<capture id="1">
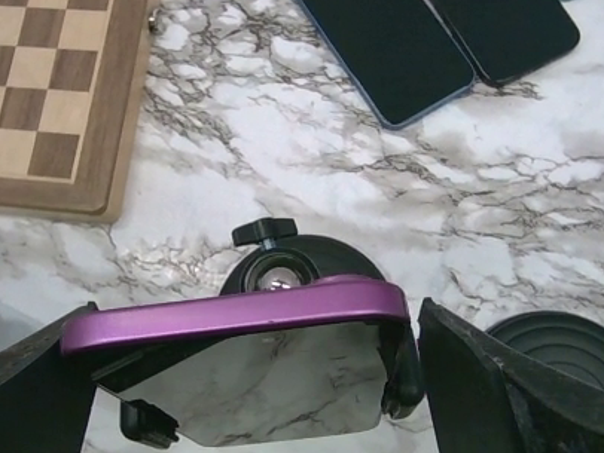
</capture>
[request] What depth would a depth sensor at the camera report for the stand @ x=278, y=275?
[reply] Close to 0.192 m.
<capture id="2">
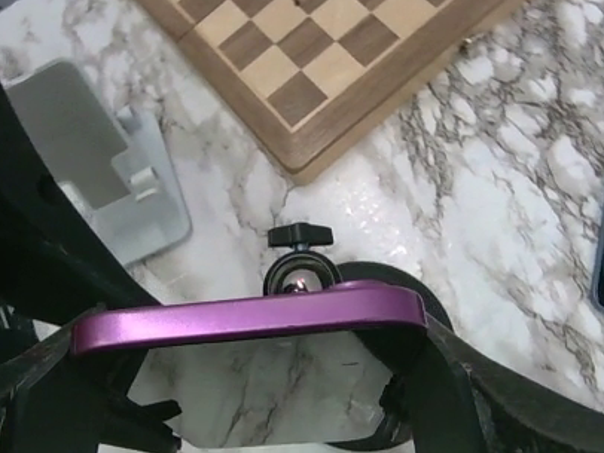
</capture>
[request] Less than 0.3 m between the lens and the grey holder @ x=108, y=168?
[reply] no
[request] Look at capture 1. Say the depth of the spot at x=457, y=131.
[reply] It's roughly 0.389 m from the lens.
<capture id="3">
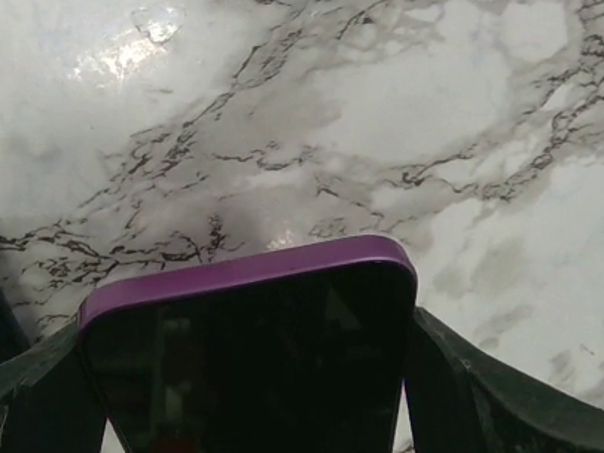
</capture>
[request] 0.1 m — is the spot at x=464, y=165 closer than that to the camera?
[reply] no
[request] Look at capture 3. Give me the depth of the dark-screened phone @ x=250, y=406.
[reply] The camera is 0.133 m from the dark-screened phone @ x=250, y=406.
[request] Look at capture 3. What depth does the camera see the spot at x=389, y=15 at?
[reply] The spot at x=389, y=15 sits about 0.199 m away.
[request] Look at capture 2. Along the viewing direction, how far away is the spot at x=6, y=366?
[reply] That's 0.102 m.
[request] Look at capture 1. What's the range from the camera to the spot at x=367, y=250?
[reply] The depth is 0.373 m.
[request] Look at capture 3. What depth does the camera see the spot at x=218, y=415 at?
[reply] The camera is 0.133 m from the spot at x=218, y=415.
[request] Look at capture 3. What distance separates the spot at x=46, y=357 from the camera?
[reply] 0.107 m or so.
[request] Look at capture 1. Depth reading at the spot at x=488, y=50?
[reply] It's 0.393 m away.
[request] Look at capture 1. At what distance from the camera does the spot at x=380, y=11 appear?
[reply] 0.405 m, roughly.
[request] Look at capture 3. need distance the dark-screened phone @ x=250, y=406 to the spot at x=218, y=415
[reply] Estimated: 0.008 m.
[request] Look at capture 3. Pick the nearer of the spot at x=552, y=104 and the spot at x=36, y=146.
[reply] The spot at x=36, y=146 is closer to the camera.
